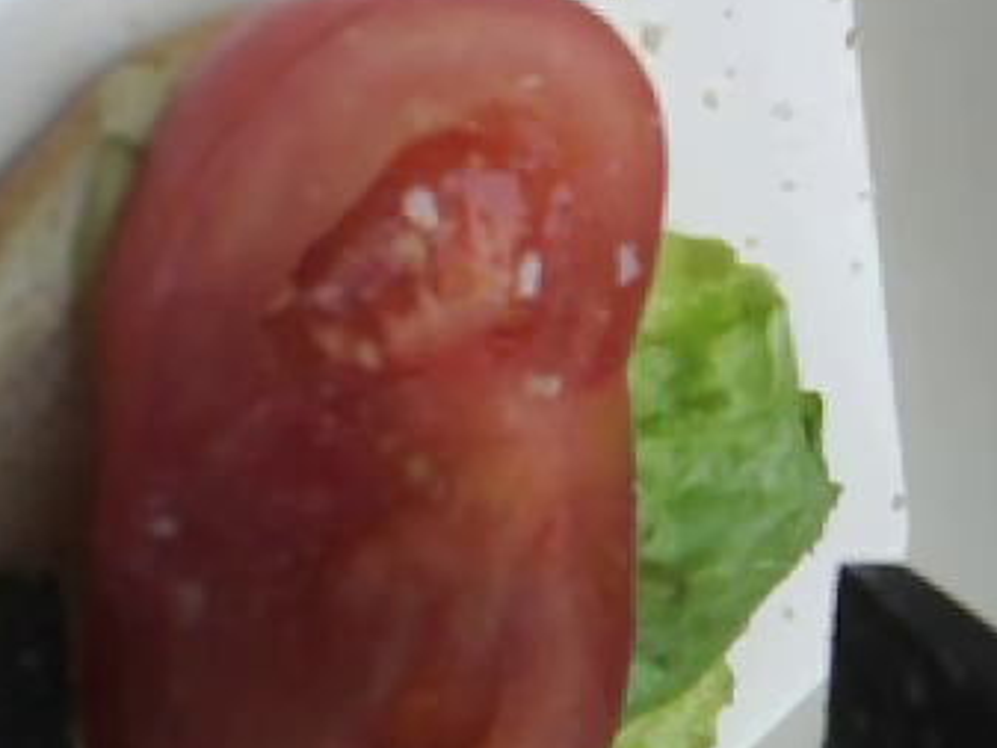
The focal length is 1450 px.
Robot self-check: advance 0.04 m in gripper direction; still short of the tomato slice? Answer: no
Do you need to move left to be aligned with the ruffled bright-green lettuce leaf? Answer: no
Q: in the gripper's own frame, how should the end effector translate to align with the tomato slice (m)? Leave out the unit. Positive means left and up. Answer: 0.006, 0.013
